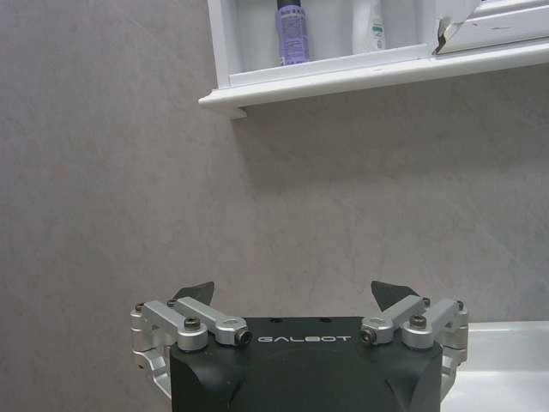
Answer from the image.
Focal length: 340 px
<question>In the actual world, the point at (61, 106) is how far from the point at (280, 178)? Report lengths in cm. A rough figure will do. Return JSON.</question>
<answer>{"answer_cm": 40}</answer>
<question>What's the as-the-crow-flies distance from the point at (75, 71) to the point at (492, 138)? Report lengths in cm. A rough figure will do. Return JSON.</question>
<answer>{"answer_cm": 67}</answer>
<question>What's the depth to the point at (75, 71)? Report lengths in cm. A rough figure will do. Return JSON.</question>
<answer>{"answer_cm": 56}</answer>
<question>Camera distance of the point at (277, 34)? Report lengths in cm. A rough figure will do. Return JSON.</question>
<answer>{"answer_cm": 50}</answer>
<question>Tell me the distance from the camera to the point at (271, 183). Report lengths in cm. A rough figure will do. Return JSON.</question>
<answer>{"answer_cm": 54}</answer>
